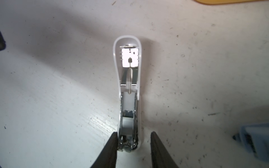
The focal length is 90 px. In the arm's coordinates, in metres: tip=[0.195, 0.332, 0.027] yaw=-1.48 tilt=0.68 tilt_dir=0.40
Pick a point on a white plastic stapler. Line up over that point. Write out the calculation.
White plastic stapler: at (129, 94)
Going straight down, the gripper lands at: (133, 136)
Offset right in the picture ≈ -0.005 m
Offset up in the picture ≈ 0.039 m
Picture right, in the arm's axes = (cos(yaw), sin(yaw)) = (cos(-1.48), sin(-1.48)) = (0.091, -0.996)
Picture up, in the arm's axes = (-sin(yaw), cos(yaw)) = (0.996, 0.091)
Move = offset right × picture right + offset up × picture up = -0.005 × (0.091, -0.996) + 0.039 × (0.996, 0.091) = (0.038, 0.009) m
Target = tip + move = (0.195, 0.332) + (0.038, 0.009) = (0.233, 0.341) m
Distance to move = √(0.038² + 0.009²) = 0.039 m
Lined up before moving (within 0.02 m)? 0.039 ≥ 0.02, so no
